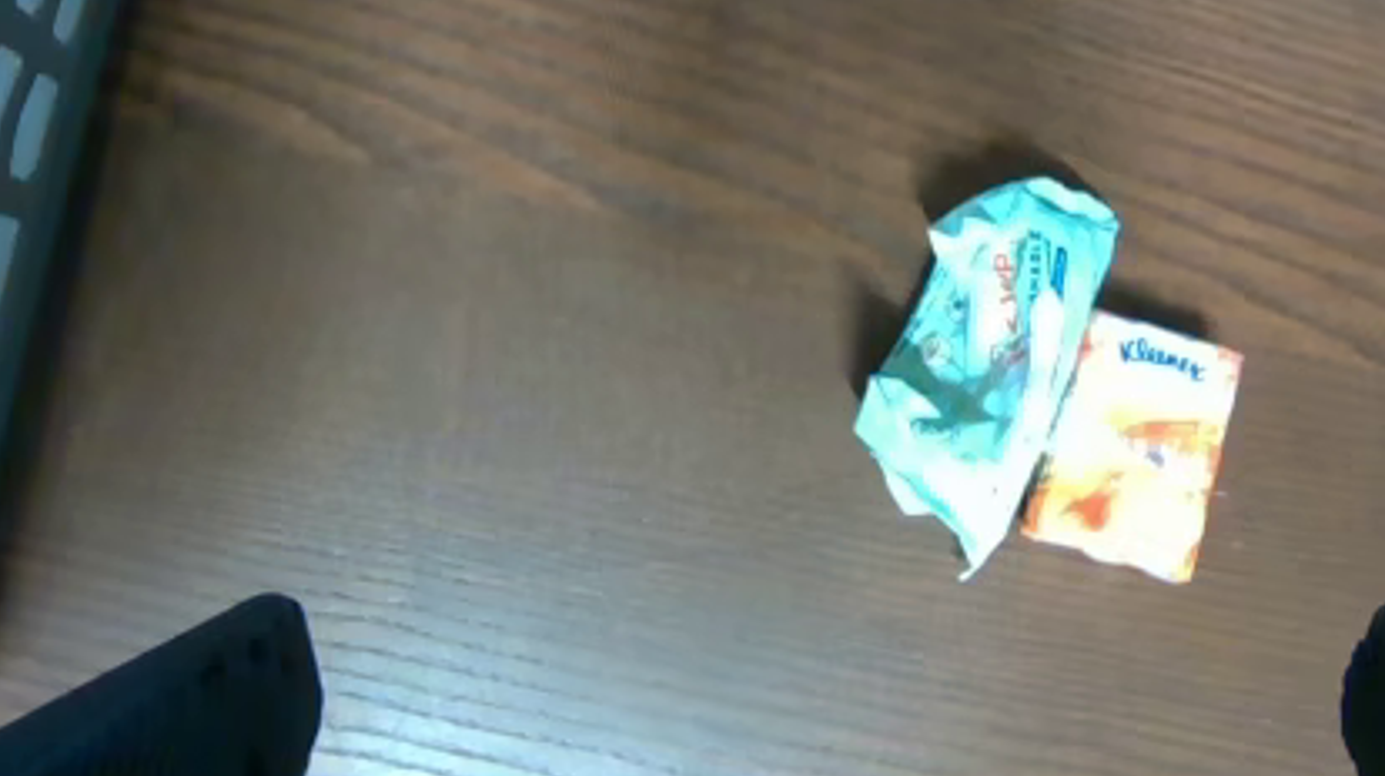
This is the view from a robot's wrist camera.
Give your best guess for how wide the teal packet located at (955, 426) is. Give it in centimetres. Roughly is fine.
5 cm
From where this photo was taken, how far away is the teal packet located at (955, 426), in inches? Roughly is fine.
12 in
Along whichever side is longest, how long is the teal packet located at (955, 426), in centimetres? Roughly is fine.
11 cm
